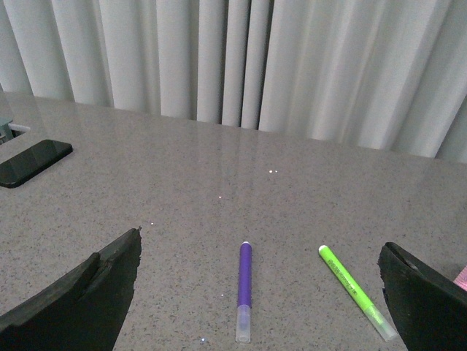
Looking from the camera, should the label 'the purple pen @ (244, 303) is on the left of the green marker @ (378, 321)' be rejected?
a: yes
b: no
b: no
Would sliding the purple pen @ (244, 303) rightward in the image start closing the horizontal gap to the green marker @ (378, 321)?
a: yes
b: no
a: yes
